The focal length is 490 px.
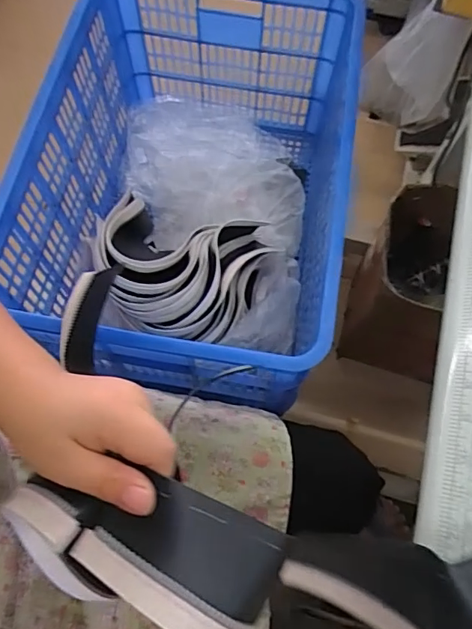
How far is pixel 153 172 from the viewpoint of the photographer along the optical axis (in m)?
0.913

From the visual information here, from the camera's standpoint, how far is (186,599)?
0.247 m

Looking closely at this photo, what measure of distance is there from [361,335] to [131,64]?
68.0 cm

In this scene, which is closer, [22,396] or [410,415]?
[22,396]

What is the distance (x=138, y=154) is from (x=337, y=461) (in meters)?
0.647

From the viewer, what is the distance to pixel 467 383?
0.369 metres

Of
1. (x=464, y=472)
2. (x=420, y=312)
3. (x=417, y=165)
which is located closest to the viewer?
(x=464, y=472)

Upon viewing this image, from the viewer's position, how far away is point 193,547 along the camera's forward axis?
253 mm

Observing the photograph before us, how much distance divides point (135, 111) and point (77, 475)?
2.602 ft

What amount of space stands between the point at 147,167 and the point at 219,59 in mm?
227

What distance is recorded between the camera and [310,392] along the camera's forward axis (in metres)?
1.124

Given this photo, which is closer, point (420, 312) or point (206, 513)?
point (206, 513)

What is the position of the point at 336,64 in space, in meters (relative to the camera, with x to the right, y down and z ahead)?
(0.169, -0.419, 0.811)

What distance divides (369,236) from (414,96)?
0.294 m

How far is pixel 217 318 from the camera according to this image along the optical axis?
0.684m

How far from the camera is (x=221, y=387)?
704 mm

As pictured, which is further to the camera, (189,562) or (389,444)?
(389,444)

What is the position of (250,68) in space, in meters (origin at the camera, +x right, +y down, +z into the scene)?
(0.026, -0.435, 0.857)

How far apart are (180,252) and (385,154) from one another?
0.774m

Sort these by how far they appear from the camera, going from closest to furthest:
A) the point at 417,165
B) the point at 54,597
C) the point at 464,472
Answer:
1. the point at 464,472
2. the point at 54,597
3. the point at 417,165

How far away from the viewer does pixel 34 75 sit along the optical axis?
57.42 inches

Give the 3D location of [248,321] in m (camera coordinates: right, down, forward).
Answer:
(0.018, 0.010, 0.701)

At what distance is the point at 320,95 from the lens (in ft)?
2.894
